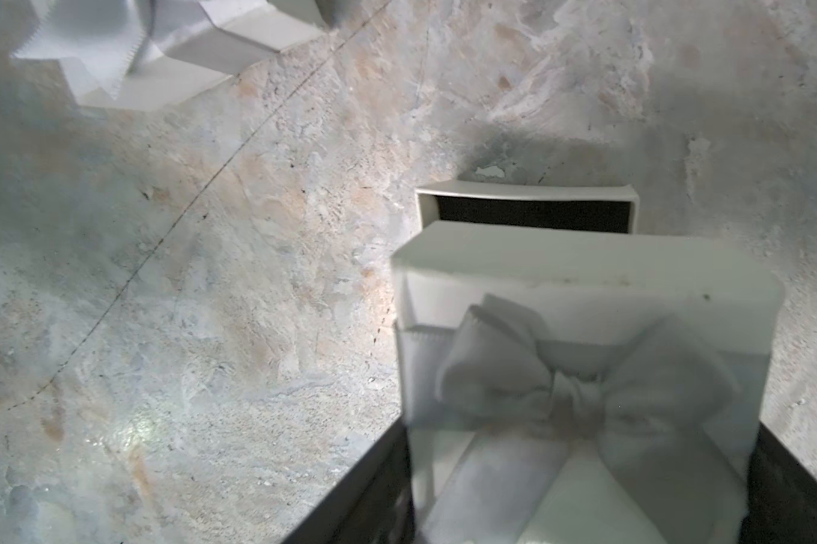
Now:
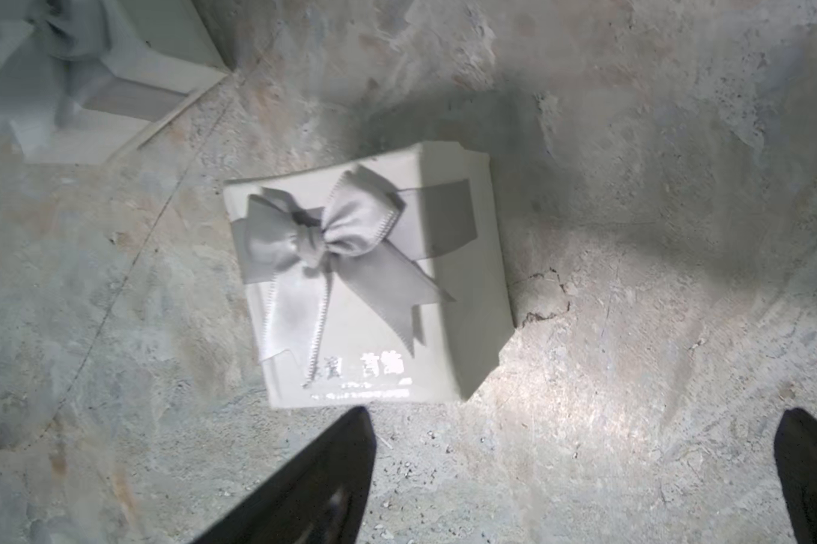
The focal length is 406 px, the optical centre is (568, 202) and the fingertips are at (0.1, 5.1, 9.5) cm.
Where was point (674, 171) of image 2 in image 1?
[812, 239]
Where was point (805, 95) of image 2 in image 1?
out of view
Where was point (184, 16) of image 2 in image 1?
out of view
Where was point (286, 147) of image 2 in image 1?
[386, 131]
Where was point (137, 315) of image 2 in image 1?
[173, 284]
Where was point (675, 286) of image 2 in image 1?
[788, 348]
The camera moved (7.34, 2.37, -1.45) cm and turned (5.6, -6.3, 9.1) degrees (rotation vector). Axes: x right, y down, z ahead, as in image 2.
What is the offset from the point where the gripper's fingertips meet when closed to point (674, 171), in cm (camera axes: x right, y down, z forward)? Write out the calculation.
Match in image 1: (812, 239)
Lens distortion: small
Without the rotation = (812, 239) rotated by (-5.6, 6.3, -9.1) degrees = (886, 237)
Parallax in x = 886 - 674 = 212 px
Pixels from centre = 886 - 568 = 318 px
Depth = (focal length · move right - pixels from centre · move ahead) / parallax = (406 · 7.34 - 318 · (-1.45)) / 212 = (2980.04 - (-461.1)) / 212 = 3441.14 / 212 = 16.2 cm
Right of the camera = (x - centre x) · depth / focal length = (674 - 568) · 16.2 / 406 = 4.2 cm
Down from the camera = (y - centre y) · depth / focal length = (171 - 202) · 16.2 / 406 = -1.2 cm
Offset = (right, down, depth) - fingertips = (4.2, -1.2, 16.2) - (0.1, 5.1, 9.5) = (4.1, -6.3, 6.7) cm
If I closed now, would that point be between the fingertips? no
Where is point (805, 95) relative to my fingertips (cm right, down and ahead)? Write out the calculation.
Match in image 1: out of view, so can't triangulate
Depth ≈ 15.4 cm
Right of the camera ≈ 9.0 cm
Down from the camera ≈ -3.8 cm
Offset = (right, down, depth) - fingertips = (9.0, -3.8, 15.4) - (0.1, 5.1, 9.5) = (8.9, -8.9, 5.9) cm
If I closed now, would that point be between the fingertips? no
